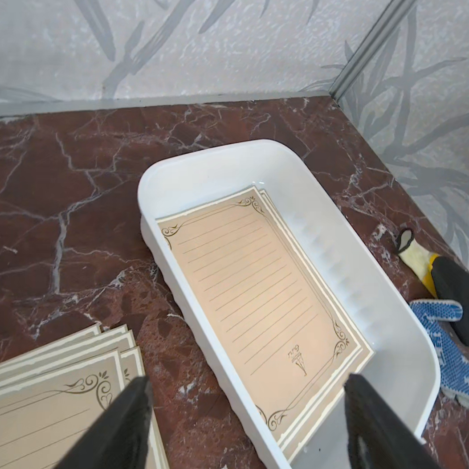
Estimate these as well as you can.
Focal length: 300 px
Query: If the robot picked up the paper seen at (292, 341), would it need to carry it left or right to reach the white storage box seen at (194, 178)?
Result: Left
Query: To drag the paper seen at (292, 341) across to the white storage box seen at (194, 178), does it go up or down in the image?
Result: Up
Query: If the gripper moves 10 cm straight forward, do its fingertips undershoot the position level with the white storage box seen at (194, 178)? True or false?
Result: True
